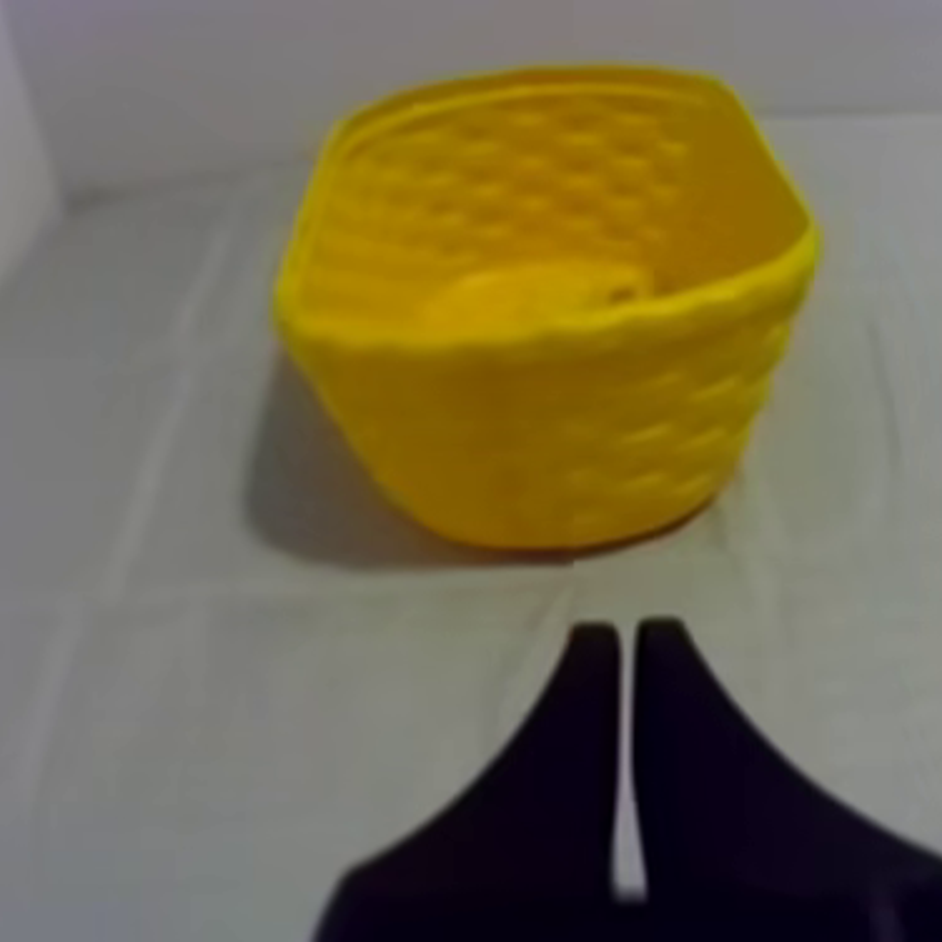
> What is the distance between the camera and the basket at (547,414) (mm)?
Approximately 315 millimeters
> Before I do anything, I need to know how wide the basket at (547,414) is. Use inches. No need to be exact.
Approximately 7 inches
